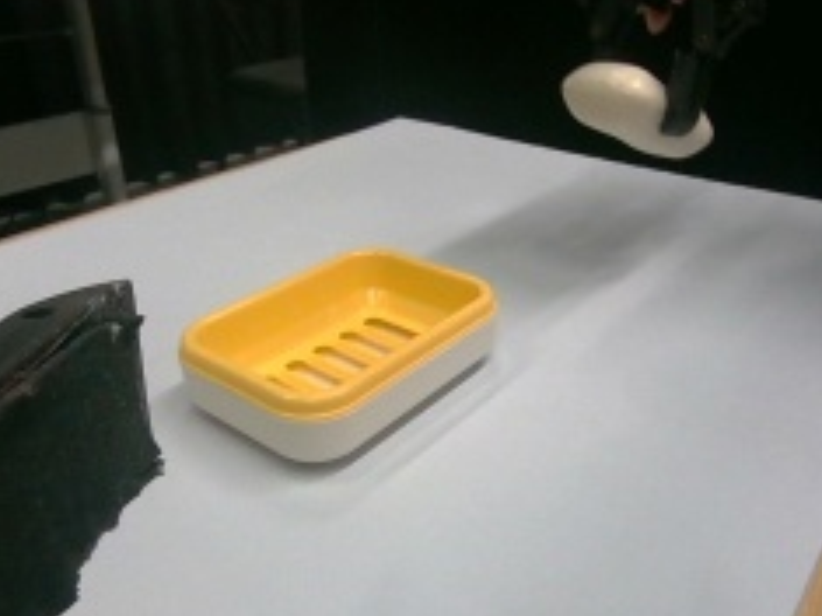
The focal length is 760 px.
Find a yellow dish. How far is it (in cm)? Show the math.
Location: (341, 348)
Opposite edges: (214, 415), (490, 287)
Size in the image = √((490 − 214)² + (415 − 287)²) = 304 px
Physical size ≈ 13.6 cm
Distance = focal length × physical size ÷ size in the image = 760 × 13.6 ÷ 304 = 34.0 cm
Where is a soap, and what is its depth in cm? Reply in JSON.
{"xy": [638, 110], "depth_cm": 37.2}
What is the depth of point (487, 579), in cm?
25.1
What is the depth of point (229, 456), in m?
0.307
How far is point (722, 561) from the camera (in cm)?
25.8
